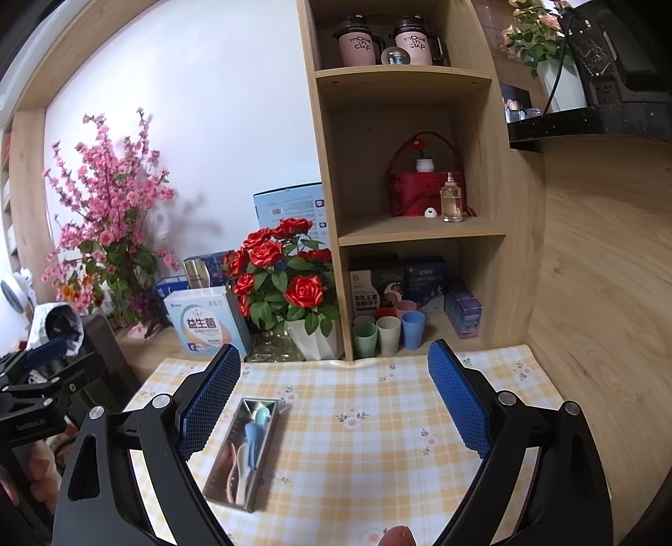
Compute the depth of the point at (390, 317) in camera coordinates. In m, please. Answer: I'd say 0.751 meters.
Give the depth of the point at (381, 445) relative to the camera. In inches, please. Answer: 17.2 inches from the camera.
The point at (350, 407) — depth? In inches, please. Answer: Maybe 21.6 inches.
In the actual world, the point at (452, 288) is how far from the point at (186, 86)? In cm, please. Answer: I get 133.5 centimeters.
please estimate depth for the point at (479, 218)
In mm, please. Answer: Roughly 613 millimeters from the viewpoint.
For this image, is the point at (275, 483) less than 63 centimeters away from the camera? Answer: yep
